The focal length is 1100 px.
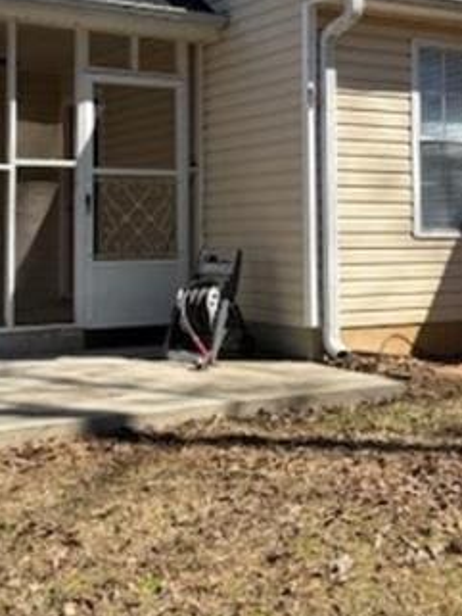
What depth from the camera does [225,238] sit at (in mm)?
9300

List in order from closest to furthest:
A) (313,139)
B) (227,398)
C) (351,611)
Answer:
1. (351,611)
2. (227,398)
3. (313,139)

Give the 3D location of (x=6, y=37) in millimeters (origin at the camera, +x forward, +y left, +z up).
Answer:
(8463, 1771, 2126)

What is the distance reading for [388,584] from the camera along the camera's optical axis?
13.2 feet

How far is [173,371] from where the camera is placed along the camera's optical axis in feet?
25.6

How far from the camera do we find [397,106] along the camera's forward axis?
877cm

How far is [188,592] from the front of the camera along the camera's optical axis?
3.98 m

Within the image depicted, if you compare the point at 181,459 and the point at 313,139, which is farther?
the point at 313,139

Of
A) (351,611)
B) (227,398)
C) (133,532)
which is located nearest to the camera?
(351,611)

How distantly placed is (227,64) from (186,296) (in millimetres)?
2125

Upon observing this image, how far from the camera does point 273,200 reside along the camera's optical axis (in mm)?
8663

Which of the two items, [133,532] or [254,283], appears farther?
[254,283]

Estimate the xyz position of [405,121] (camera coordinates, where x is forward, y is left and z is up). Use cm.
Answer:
(882, -141, 150)

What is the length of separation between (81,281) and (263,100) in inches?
81.2

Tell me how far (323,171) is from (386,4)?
1384mm

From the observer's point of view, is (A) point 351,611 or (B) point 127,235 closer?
(A) point 351,611

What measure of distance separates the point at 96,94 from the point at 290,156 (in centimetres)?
175

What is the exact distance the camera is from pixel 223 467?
5509mm

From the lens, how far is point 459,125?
920 centimetres

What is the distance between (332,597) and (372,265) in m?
4.99

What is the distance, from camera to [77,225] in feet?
29.2

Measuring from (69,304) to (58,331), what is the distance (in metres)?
0.28

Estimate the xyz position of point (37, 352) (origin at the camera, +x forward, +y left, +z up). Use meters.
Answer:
(8.61, 1.50, -0.33)
